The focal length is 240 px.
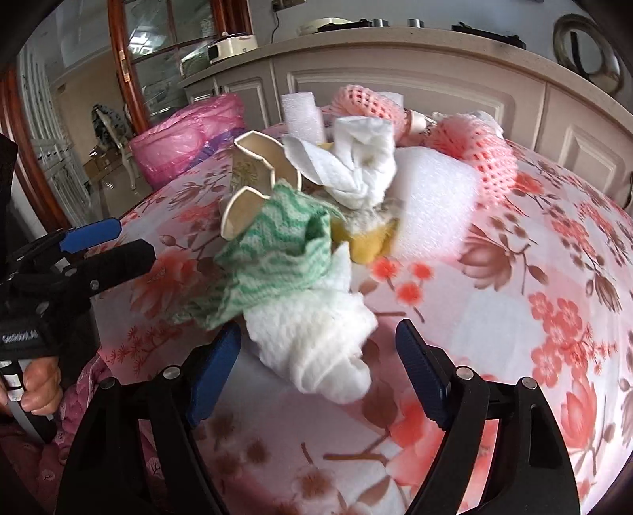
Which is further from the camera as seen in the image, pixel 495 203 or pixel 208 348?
pixel 495 203

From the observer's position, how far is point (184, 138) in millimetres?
315

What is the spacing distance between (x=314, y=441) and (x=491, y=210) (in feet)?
0.75

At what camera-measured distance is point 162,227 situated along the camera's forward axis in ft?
0.76

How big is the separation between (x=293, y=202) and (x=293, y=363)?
2.30 inches

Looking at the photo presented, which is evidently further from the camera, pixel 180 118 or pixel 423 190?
pixel 180 118

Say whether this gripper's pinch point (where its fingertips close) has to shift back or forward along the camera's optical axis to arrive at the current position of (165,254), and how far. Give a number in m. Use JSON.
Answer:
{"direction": "forward", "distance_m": 0.067}

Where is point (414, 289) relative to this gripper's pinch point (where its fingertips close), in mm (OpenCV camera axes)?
(58, -20, 12)

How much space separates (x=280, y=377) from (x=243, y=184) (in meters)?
0.13

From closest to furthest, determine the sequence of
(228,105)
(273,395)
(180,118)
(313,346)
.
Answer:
1. (313,346)
2. (273,395)
3. (228,105)
4. (180,118)

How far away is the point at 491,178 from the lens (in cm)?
14.6

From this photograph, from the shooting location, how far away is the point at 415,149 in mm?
131

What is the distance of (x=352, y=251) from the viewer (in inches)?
6.02

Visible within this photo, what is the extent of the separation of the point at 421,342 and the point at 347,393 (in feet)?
0.12

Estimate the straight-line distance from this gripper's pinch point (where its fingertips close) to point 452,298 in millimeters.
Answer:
82

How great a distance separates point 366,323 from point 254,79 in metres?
0.90

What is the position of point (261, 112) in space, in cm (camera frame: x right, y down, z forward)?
(-21.2, -55.0, 76.3)

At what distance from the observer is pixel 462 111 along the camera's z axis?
1.230 ft

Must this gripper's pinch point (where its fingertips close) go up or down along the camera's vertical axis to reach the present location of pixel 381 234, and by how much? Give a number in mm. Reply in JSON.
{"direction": "up", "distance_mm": 53}

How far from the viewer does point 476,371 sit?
0.10 meters

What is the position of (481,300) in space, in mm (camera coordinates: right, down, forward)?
(102, 24, 128)

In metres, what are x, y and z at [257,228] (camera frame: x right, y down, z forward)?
(-0.022, -0.012, 0.084)

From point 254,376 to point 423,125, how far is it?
273mm

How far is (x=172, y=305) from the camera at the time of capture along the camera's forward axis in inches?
6.14

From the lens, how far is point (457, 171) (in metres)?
0.13

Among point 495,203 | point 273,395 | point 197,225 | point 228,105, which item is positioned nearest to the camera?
point 273,395

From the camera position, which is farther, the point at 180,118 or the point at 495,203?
the point at 180,118
